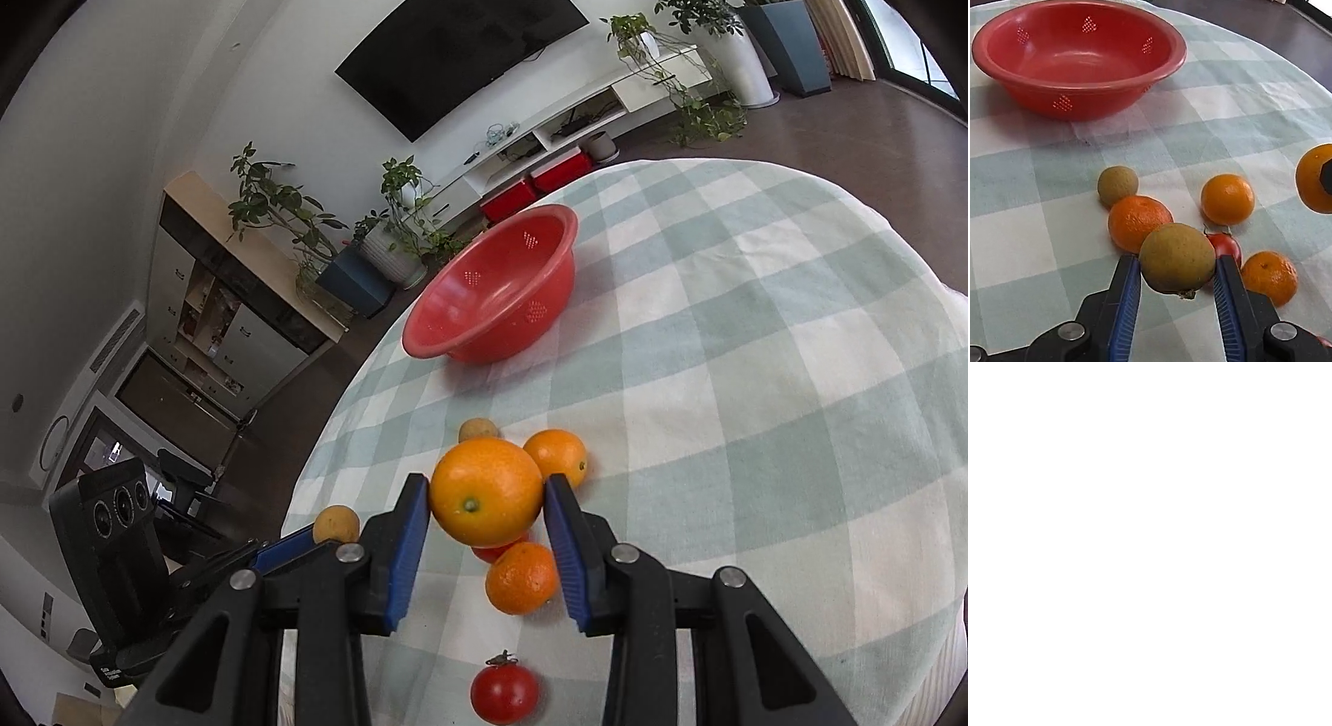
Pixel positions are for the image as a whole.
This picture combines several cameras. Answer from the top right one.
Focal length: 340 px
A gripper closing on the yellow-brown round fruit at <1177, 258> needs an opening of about 1 inch.
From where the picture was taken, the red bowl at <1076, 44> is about 14 inches away.
